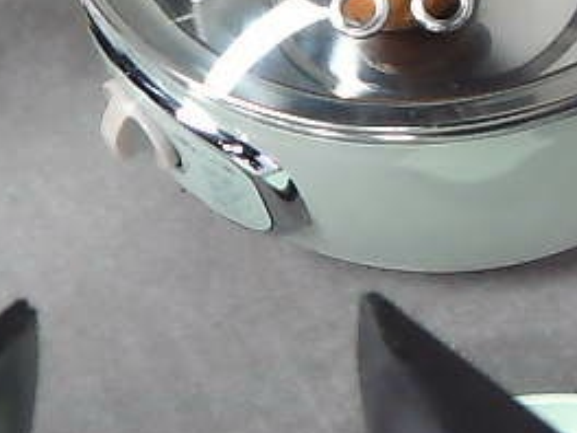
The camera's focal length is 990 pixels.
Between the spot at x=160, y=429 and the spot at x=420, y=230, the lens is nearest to the spot at x=420, y=230.
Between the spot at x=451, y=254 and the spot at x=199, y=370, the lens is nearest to the spot at x=451, y=254.
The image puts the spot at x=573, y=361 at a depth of 37.6 cm.
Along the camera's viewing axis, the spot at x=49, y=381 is 40.6 cm out.
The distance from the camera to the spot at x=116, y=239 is 42.2 cm.
